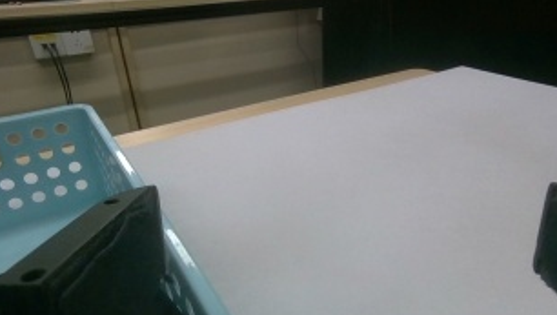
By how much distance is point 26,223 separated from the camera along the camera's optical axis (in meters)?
0.306

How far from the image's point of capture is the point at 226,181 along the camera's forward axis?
36.6 centimetres

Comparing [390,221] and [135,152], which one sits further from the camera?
[135,152]

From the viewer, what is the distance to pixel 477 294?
22.6 centimetres

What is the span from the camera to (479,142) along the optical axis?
16.33 inches

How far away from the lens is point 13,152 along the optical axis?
292mm

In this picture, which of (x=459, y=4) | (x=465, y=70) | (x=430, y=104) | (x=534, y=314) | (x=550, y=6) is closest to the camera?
(x=534, y=314)

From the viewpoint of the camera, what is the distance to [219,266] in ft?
0.862

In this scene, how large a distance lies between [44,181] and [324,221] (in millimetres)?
211

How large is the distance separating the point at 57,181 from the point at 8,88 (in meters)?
1.169

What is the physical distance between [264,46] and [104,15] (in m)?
0.673

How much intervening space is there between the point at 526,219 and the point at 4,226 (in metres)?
0.391

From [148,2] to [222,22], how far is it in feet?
1.098

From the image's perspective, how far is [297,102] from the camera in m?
0.628

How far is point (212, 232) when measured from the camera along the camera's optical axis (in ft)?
0.976

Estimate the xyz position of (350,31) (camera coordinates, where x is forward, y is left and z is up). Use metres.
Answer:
(1.576, -0.289, 0.498)

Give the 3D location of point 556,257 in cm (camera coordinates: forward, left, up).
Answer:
(7.9, -5.9, -2.1)

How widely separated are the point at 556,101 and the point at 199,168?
48.4 cm

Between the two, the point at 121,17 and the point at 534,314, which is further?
the point at 121,17

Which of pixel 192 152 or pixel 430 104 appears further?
pixel 430 104

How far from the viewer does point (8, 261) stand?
0.276 m

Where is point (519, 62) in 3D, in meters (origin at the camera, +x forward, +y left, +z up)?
(0.995, -0.633, 0.249)

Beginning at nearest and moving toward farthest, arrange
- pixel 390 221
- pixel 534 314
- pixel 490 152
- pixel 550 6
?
pixel 534 314, pixel 390 221, pixel 490 152, pixel 550 6
